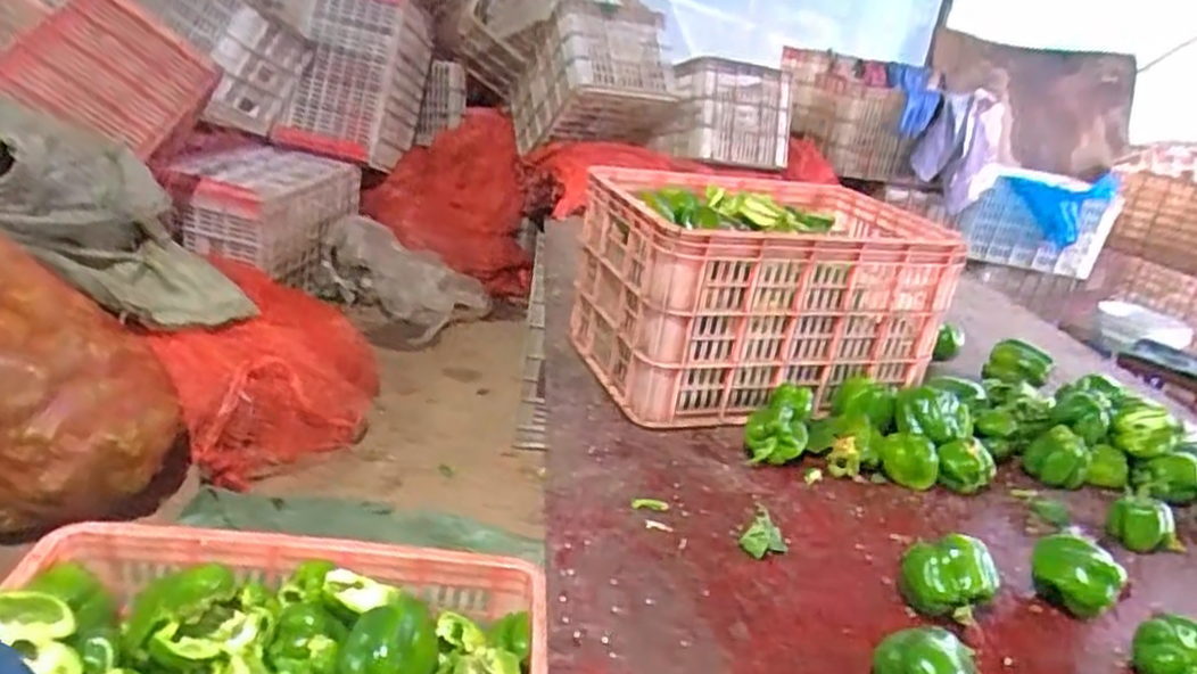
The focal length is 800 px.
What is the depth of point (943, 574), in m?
0.780
